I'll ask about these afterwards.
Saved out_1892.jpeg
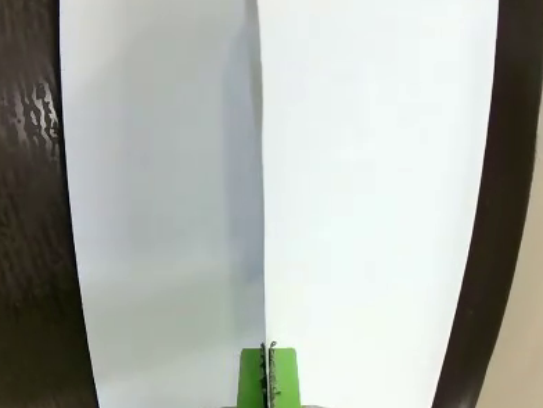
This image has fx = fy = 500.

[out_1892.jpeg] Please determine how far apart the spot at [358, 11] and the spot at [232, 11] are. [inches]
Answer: 2.2
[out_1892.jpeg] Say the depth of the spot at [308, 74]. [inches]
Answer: 6.9
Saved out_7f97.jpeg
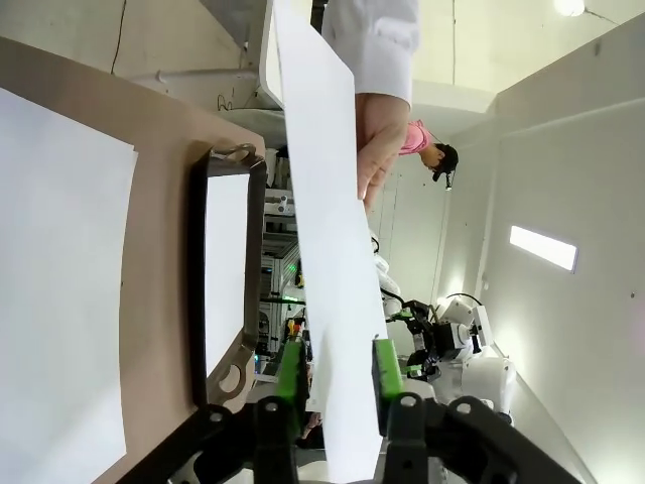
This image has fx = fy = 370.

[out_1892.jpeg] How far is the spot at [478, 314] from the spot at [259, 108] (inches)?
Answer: 8.1
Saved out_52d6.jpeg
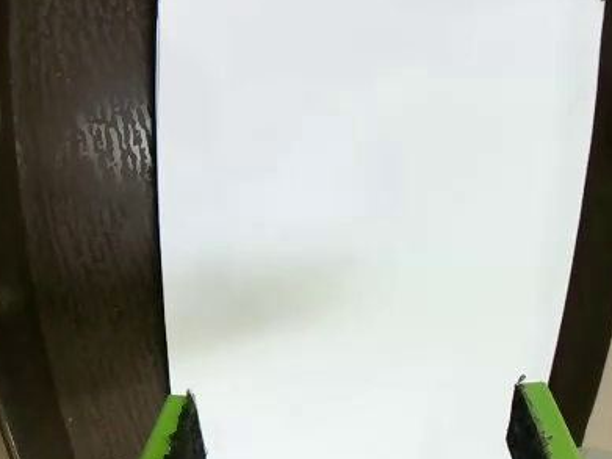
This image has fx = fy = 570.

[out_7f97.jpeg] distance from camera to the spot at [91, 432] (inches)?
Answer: 9.4
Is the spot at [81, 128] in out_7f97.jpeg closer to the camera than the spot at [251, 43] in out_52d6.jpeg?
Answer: No.
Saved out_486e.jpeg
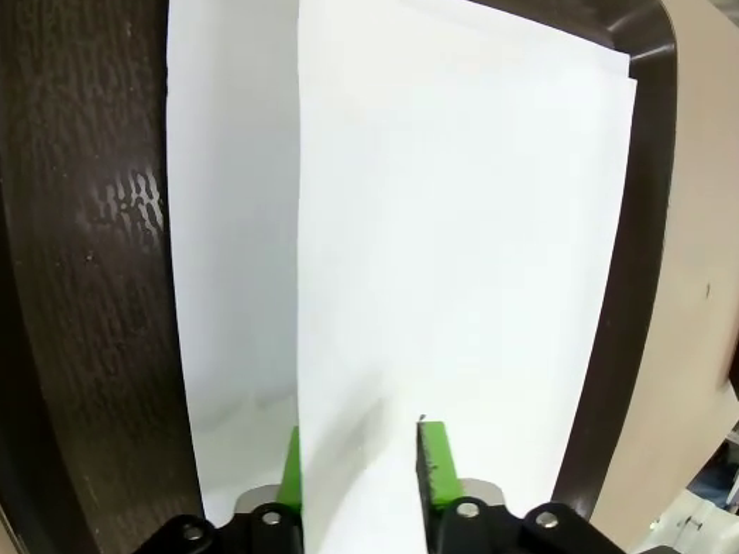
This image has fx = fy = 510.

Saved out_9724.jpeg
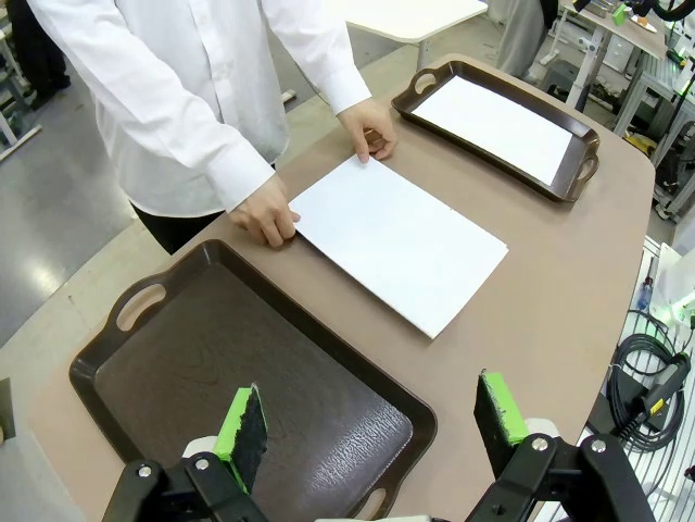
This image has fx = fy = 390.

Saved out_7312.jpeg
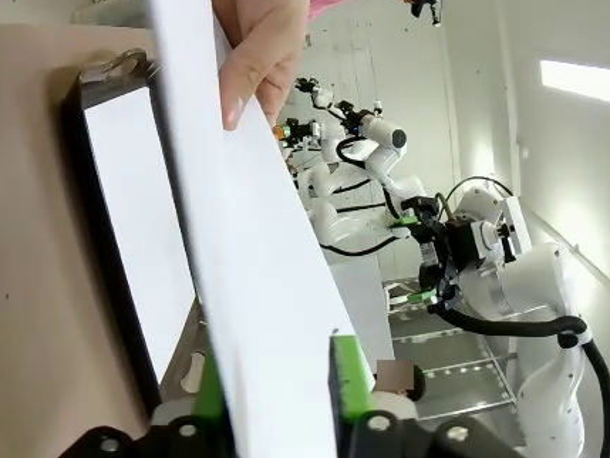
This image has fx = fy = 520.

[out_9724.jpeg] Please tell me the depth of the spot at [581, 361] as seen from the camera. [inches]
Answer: 18.5
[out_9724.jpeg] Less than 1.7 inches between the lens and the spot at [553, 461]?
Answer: No.
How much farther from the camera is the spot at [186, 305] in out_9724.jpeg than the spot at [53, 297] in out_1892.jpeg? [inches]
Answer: 13.5
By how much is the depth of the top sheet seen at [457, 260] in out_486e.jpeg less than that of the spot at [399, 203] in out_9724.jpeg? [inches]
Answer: 16.4
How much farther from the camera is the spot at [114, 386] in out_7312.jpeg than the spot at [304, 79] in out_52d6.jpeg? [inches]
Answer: 10.3
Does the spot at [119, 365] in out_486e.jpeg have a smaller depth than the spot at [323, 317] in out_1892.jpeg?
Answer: Yes.
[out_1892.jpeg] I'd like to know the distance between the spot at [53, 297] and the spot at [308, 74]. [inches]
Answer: 4.6
